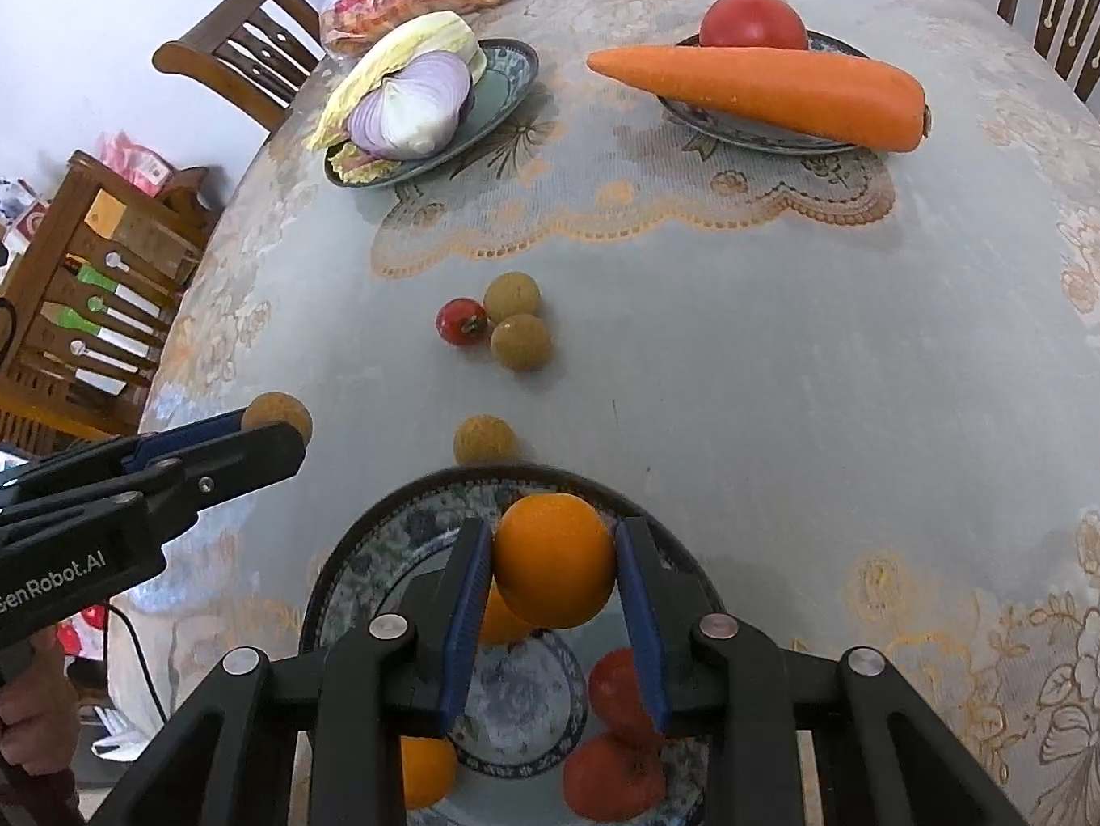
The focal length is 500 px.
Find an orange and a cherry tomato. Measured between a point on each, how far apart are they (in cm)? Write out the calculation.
Orange: at (554, 562), depth ≈ 11.0 cm
Cherry tomato: at (461, 321), depth ≈ 21.5 cm
Offset across the image ≈ 8.4 cm
Depth offset = 21.5 - 11.0 = 10.5 cm
Distance = √(offset across the image² + depth offset²) = √(8.4² + 10.5²) = 13.4 cm
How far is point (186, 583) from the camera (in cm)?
23.9
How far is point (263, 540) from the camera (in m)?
0.230
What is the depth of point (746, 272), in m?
0.202
